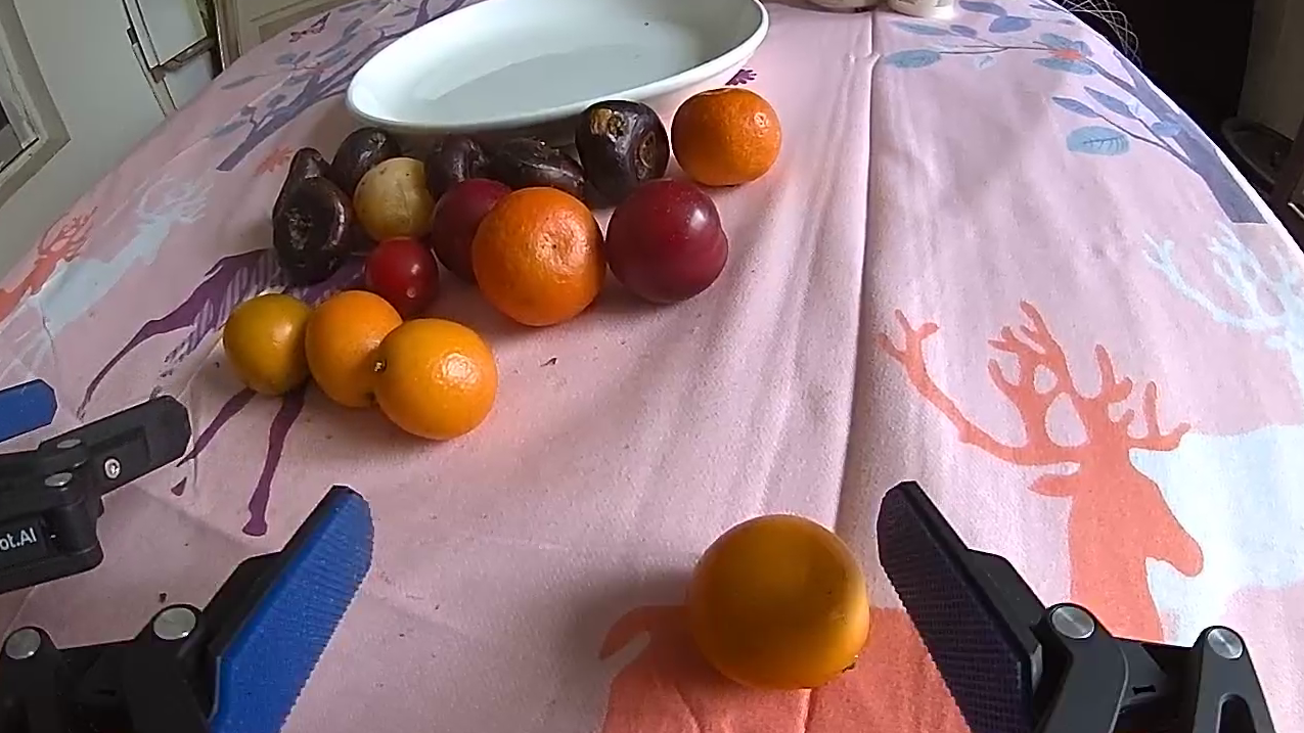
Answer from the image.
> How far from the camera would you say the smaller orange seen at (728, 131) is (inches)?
Approximately 9.5 in.
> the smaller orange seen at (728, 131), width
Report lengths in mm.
Approximately 46 mm.
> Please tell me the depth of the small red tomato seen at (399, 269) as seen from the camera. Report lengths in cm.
Approximately 22.1 cm.
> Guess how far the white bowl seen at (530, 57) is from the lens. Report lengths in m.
Approximately 0.405 m.
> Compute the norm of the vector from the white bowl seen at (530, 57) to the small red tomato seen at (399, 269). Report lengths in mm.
Approximately 245 mm.
